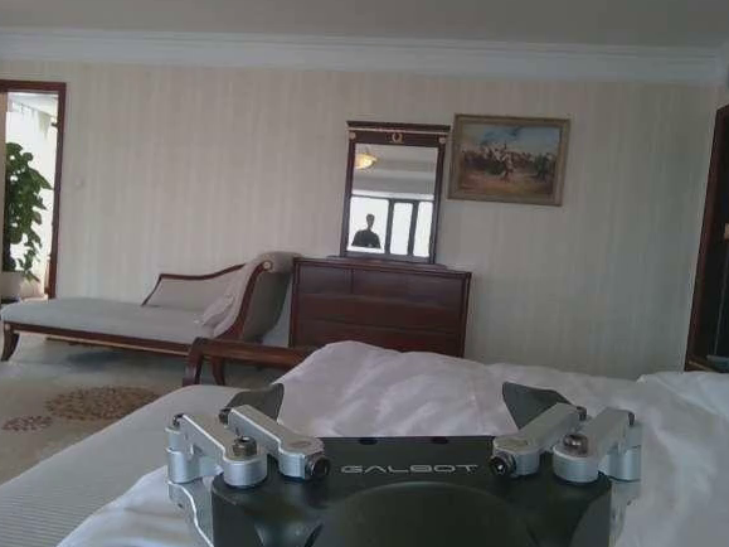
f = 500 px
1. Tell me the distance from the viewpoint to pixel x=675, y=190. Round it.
3.4 m
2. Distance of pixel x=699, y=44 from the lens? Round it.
3.2 m
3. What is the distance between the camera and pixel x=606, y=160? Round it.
3.4 m
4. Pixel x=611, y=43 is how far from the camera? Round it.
3.3 m
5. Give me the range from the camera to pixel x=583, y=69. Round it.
3.4 m
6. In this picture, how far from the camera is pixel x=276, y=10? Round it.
3.3 m
